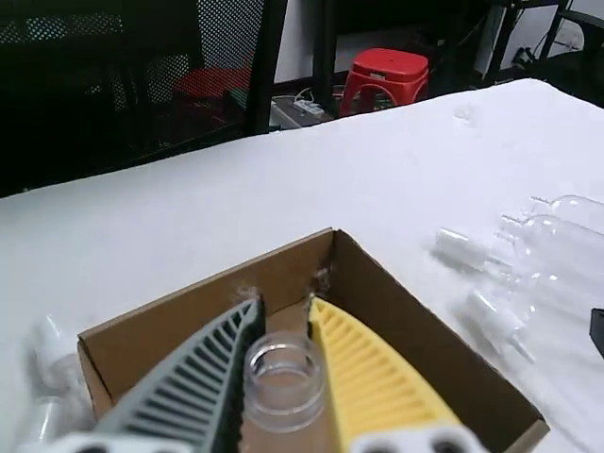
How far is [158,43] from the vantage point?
0.543 meters

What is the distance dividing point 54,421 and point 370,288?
7.94 inches

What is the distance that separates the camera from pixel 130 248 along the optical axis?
0.357 metres

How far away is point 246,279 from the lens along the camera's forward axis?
26.5 cm

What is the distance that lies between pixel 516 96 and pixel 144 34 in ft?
1.593

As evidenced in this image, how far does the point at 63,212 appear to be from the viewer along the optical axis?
1.279 feet

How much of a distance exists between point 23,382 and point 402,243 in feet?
0.928

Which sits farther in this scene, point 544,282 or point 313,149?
point 313,149

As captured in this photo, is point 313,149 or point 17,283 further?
point 313,149

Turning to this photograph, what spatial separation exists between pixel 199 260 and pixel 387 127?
11.10 inches

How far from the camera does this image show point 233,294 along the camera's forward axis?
266 mm

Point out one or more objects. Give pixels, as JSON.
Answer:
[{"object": "clear bottle", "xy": [284, 380]}]

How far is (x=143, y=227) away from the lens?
37.8 cm

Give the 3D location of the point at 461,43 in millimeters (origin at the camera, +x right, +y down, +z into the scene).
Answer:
(831, -970, 2252)

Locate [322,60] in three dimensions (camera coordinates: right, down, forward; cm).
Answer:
(10.0, -87.8, 223.9)

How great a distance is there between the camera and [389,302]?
27.4 centimetres

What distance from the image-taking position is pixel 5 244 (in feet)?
1.156

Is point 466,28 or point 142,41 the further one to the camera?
point 466,28
